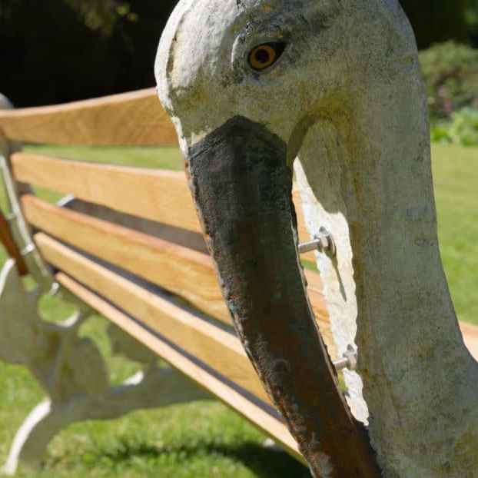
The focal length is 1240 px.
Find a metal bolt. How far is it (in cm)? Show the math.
Pixel: (320, 243)
Endpoints: (299, 247), (333, 240)
Apparent span = √((333 − 299)² + (247 − 240)²) = 35 px
True span ≈ 2.4 cm
Depth = focal length × true span ÷ apparent span = 1240 × 2.4 ÷ 35 = 85.0 cm
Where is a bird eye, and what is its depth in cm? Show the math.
Pixel: (265, 54)
Endpoints: (250, 64), (284, 43)
Apparent span = √((284 − 250)² + (64 − 43)²) = 40 px
True span ≈ 2.6 cm
Depth = focal length × true span ÷ apparent span = 1240 × 2.6 ÷ 40 = 80.6 cm
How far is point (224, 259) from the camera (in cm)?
80.5
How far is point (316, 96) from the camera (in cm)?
80.1
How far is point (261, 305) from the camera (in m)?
0.80
